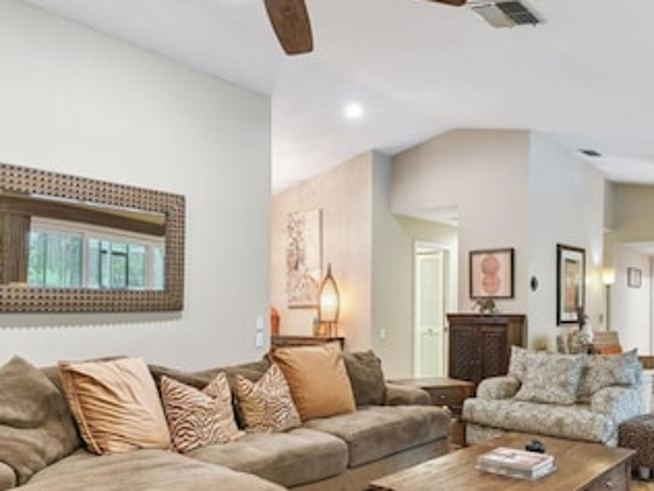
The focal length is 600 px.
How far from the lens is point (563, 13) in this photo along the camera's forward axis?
3.31 meters

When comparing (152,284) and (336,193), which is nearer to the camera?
(152,284)

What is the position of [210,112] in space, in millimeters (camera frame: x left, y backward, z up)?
(936, -5313, 1078)

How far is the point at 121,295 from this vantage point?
15.2 ft

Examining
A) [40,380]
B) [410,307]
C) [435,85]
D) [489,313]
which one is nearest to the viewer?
[40,380]

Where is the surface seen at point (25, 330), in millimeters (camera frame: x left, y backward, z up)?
(1950, -4209, -585)

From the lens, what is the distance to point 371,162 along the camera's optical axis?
7.51 m

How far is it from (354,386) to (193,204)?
201 cm

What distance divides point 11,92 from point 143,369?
2.06 meters

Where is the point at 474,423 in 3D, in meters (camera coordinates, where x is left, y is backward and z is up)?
(-1.22, -4.65, -1.46)

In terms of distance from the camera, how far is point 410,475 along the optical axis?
9.34 ft

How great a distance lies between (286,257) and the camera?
28.0 ft

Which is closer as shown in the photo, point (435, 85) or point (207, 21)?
point (207, 21)

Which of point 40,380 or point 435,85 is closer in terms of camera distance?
point 40,380

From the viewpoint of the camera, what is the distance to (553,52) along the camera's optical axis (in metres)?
3.94

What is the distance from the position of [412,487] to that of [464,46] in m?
2.99

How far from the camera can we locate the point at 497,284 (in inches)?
253

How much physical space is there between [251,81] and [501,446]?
147 inches

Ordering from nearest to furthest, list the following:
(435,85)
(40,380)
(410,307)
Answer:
(40,380)
(435,85)
(410,307)

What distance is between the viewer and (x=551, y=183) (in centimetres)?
672

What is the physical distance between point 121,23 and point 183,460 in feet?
10.3

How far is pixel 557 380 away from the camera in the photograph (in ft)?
15.0

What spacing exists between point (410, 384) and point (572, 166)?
11.4ft
